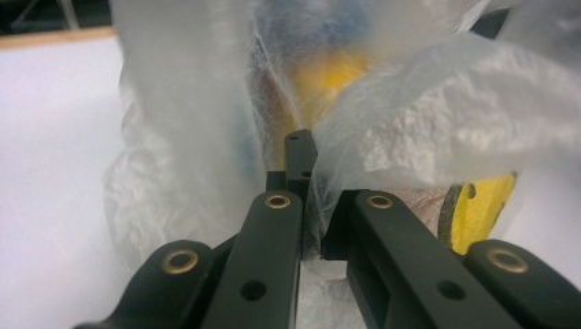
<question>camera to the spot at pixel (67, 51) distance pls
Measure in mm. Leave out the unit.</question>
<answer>282</answer>
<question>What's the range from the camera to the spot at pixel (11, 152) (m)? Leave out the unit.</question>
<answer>0.199</answer>
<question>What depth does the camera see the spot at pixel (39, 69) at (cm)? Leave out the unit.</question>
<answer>25.7</answer>
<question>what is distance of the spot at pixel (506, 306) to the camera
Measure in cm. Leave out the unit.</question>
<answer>5.3</answer>
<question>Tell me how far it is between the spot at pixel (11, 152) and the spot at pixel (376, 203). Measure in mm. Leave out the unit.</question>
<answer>242</answer>
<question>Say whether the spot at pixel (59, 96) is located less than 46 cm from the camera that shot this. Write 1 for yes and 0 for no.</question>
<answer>1</answer>
